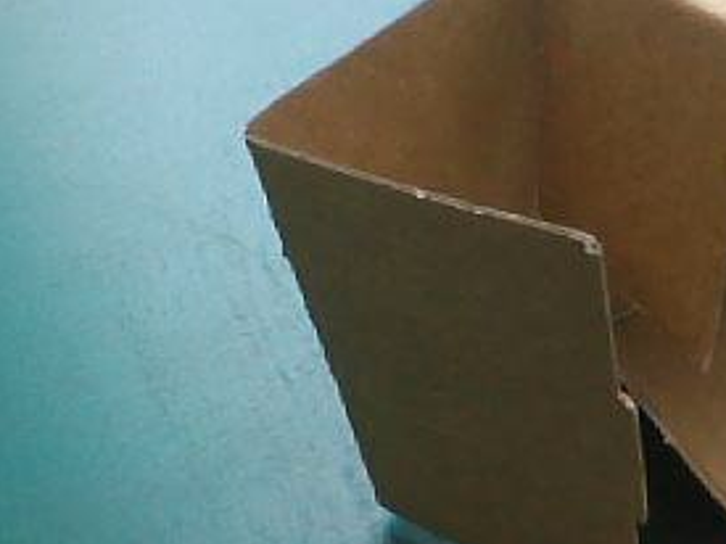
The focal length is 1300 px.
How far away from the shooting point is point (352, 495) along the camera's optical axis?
467mm

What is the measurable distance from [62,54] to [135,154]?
0.080 metres

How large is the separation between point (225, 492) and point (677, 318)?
172 mm

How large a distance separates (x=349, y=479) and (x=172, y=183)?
0.168 meters

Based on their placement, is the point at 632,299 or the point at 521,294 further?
the point at 632,299

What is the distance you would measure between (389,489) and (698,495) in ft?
0.352

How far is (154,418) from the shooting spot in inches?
19.49

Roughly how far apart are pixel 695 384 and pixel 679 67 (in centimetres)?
14.8

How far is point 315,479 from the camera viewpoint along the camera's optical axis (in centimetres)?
47.2

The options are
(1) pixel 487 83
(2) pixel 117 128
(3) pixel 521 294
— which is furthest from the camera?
(2) pixel 117 128

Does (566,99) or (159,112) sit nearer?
(566,99)

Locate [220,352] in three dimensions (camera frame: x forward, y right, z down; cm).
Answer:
(51.0, -5.6, 3.2)

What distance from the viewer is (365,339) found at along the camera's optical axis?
14.68 inches

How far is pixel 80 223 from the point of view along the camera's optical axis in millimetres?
558

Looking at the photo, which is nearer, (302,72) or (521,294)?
(521,294)

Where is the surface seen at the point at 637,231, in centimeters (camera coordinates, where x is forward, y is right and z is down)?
(43.4, 9.0, -1.3)

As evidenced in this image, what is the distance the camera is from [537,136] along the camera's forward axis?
445 millimetres

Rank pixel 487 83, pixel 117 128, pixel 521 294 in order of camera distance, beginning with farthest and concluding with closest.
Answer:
pixel 117 128
pixel 487 83
pixel 521 294

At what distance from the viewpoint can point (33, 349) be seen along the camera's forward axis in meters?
0.521

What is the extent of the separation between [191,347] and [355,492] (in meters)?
0.094

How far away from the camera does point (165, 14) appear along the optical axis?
632 mm

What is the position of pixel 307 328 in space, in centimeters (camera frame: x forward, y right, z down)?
(51.3, -2.2, 2.2)

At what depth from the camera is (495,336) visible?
33.7 centimetres
